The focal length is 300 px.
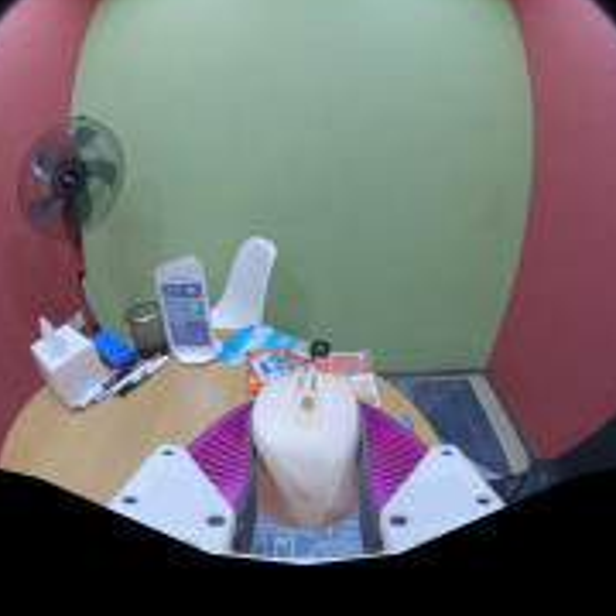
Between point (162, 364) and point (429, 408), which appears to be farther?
point (429, 408)

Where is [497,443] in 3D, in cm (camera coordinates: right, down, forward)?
(93.6, 68.1, 114.0)

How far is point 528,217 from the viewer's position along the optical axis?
3.829 feet

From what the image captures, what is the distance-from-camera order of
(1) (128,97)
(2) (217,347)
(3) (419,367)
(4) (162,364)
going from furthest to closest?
(3) (419,367), (1) (128,97), (2) (217,347), (4) (162,364)

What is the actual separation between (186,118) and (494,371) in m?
2.088

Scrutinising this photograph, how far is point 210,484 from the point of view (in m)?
0.079

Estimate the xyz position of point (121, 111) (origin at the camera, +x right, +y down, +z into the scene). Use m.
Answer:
(-0.886, -0.917, 0.964)

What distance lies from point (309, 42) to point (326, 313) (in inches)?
49.74

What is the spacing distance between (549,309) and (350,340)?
1.034 meters

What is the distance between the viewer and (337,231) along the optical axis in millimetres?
1265

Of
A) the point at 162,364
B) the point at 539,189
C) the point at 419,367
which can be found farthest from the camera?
the point at 419,367

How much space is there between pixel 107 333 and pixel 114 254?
0.977 m

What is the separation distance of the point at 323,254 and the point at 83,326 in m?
1.452

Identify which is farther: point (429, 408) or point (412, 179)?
point (429, 408)

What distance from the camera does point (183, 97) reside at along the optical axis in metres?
0.969

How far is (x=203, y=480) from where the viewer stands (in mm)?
81

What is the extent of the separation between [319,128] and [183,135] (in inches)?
23.35

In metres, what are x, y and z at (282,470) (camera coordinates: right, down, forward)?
(-0.010, 0.066, 0.108)

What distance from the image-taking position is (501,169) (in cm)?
108.5

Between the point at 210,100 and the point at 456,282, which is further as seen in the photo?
the point at 456,282

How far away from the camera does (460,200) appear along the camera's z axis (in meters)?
1.176

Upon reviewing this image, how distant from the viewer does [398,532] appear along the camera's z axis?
5.9cm

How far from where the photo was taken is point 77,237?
0.875m
